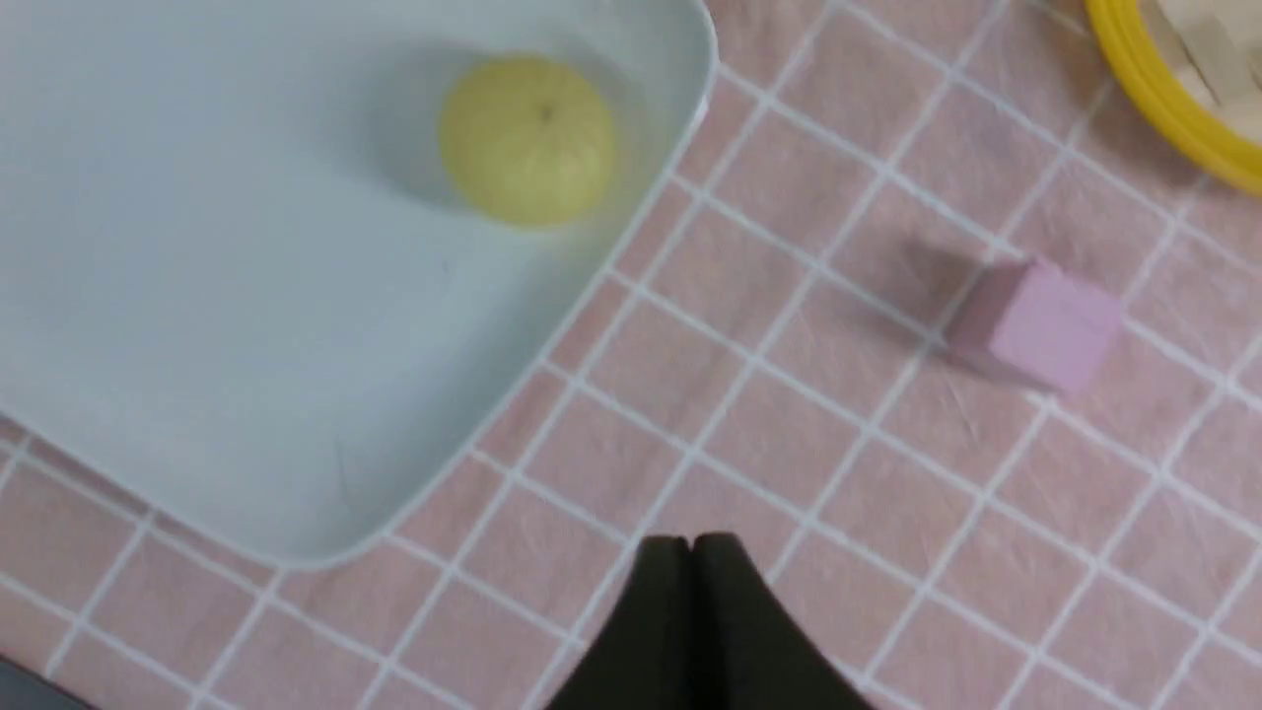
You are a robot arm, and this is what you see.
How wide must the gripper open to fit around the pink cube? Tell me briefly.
From the image, the width of the pink cube is estimated at 4.7 cm.

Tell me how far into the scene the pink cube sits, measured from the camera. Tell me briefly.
The estimated depth of the pink cube from the camera is 28.4 cm.

